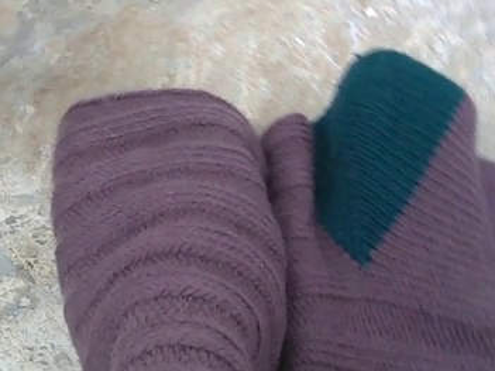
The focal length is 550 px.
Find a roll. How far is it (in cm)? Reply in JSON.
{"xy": [169, 270], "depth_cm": 9.1}
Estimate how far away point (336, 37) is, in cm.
15.8
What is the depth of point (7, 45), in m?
0.186
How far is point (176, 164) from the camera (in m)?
0.109
